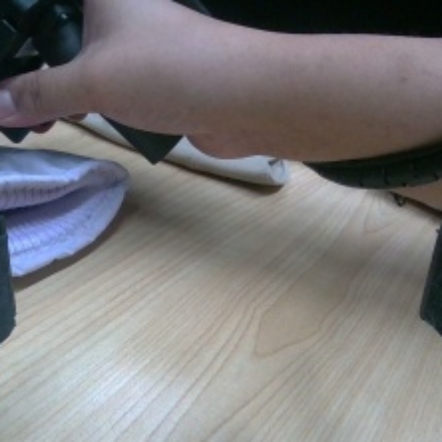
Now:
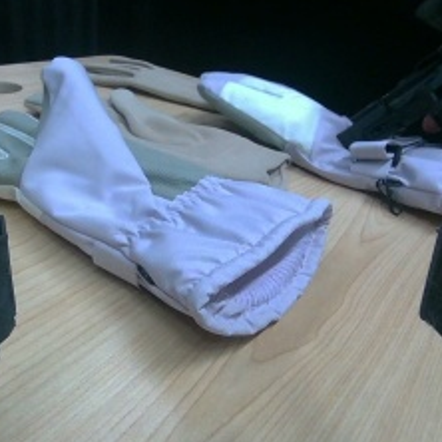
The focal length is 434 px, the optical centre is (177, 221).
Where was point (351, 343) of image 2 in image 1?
[354, 336]
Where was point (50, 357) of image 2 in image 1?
[51, 354]
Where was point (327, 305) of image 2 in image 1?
[330, 297]
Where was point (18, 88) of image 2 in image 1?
hidden
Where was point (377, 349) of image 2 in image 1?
[381, 341]
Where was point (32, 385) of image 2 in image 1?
[33, 382]
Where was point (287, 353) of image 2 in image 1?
[290, 347]
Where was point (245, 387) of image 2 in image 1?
[248, 382]
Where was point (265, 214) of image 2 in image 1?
moved
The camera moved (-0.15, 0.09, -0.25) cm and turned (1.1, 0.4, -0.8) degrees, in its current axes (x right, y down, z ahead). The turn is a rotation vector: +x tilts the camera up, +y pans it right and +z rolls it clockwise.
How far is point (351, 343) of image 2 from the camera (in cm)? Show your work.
Match in image 1: (354, 336)
Lens distortion: small
With the camera's turn undone = (354, 336) rotated by (-1.1, -0.4, 0.8) degrees = (350, 347)
Parallax in y = 347 - 343 = 4 px, too small to triangulate
Depth by eye ≈ 18.6 cm
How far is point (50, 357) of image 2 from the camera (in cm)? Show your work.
Match in image 1: (51, 354)
Lens distortion: small
With the camera's turn undone = (51, 354) rotated by (-1.1, -0.4, 0.8) degrees = (45, 362)
Parallax in x = 45 - 50 = -5 px, too small to triangulate
Depth by eye ≈ 16.3 cm
